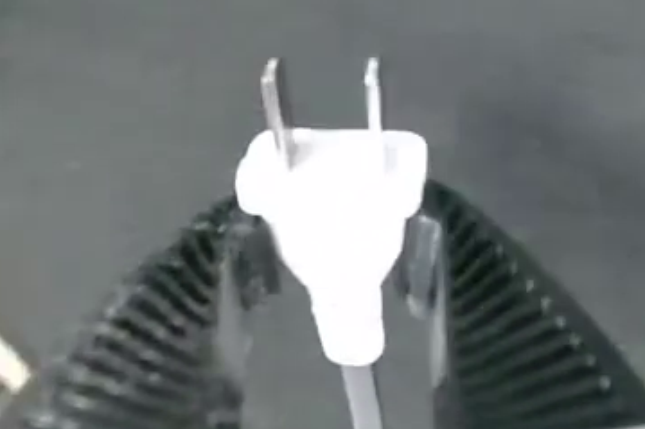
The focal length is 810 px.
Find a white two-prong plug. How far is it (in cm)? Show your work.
Position in the image: (335, 194)
Opposite edges: (236, 181), (405, 224)
Span in pixels = √((405 − 236)² + (224 − 181)²) = 174 px
Real span ≈ 2.7 cm
Distance = focal length × real span ÷ span in pixels = 810 × 2.7 ÷ 174 = 12.6 cm
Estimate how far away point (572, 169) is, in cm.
15.9
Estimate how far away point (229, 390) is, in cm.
9.6
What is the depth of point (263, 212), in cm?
12.1
